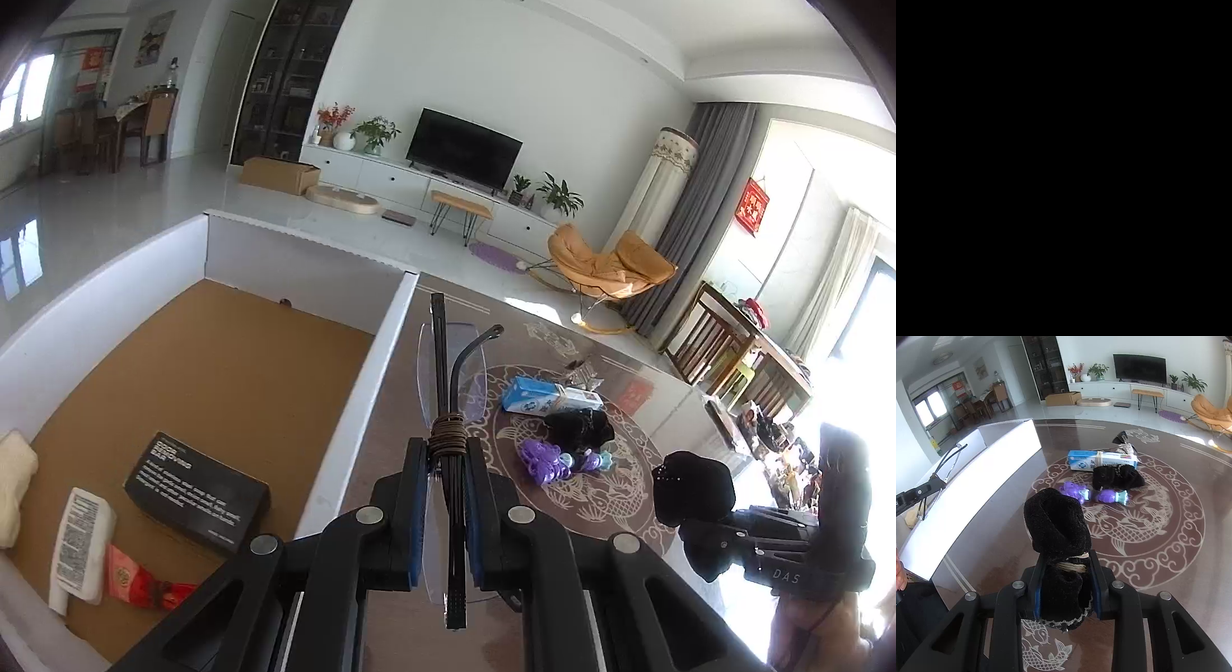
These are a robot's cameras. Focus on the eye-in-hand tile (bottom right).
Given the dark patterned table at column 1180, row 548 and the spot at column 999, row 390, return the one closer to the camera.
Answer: the dark patterned table at column 1180, row 548
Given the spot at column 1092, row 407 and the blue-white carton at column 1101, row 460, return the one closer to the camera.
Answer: the blue-white carton at column 1101, row 460
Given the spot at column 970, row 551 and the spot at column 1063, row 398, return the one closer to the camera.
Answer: the spot at column 970, row 551
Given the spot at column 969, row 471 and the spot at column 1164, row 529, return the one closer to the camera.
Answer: the spot at column 1164, row 529
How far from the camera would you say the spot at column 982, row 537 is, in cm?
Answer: about 28.9 centimetres
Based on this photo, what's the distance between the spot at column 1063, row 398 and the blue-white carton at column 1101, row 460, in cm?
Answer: about 284.5 centimetres
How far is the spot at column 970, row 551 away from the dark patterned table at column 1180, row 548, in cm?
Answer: about 38.3 centimetres
